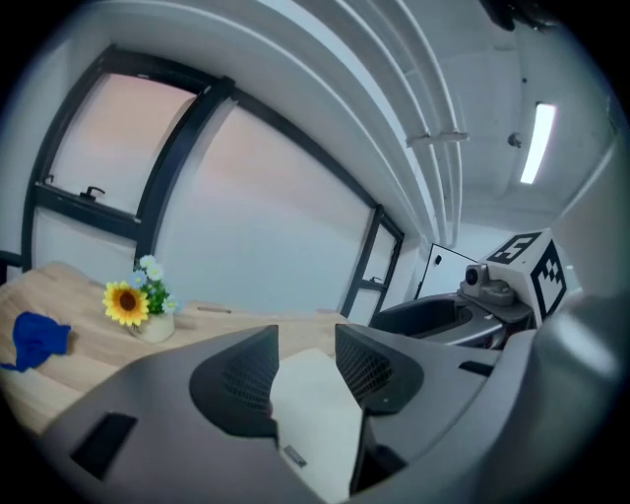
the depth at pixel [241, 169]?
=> 71.5 cm.
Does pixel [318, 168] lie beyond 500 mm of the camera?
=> Yep.
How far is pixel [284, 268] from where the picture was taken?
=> 102.9 cm.
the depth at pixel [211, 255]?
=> 72.0 cm.
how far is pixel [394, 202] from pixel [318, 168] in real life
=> 83.8 cm.
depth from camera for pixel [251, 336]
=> 8.7 cm.
